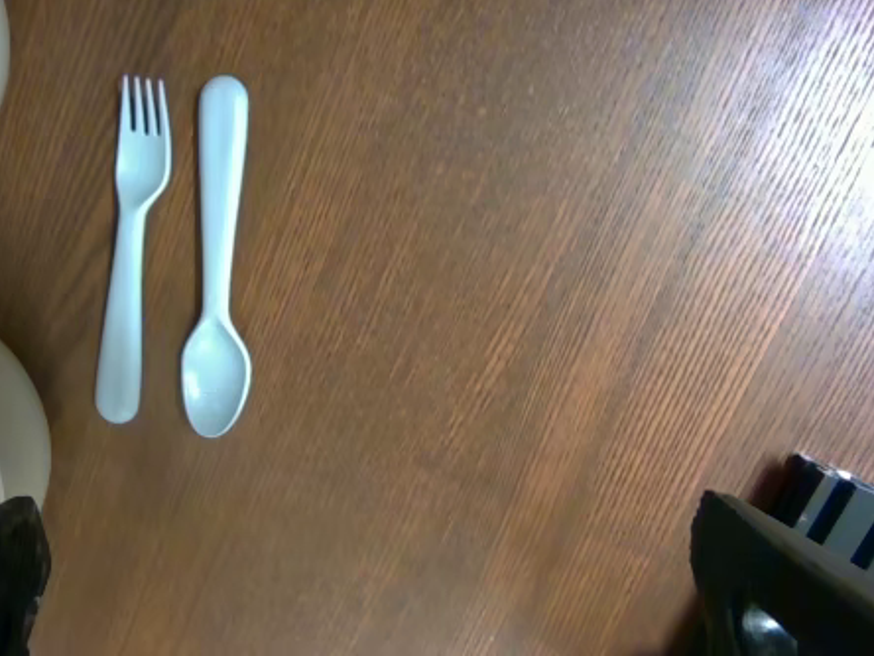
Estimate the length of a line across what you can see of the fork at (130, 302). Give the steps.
True size ≈ 16.2 cm
Opposite edges: (120, 423), (150, 79)
Size in the image = sqrt((150 - 120)^2 + (423 - 79)^2) = 345 px
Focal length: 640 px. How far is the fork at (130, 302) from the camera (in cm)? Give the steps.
Distance from the camera = focal length * true size / size in the image = 640 * 16.2 / 345 = 30.1 cm
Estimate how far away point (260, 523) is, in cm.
31.5
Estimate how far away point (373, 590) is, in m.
0.312
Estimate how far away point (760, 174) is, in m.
0.260
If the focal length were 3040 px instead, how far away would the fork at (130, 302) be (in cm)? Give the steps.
Distance from the camera = focal length * true size / size in the image = 3040 * 16.2 / 345 = 142.7 cm
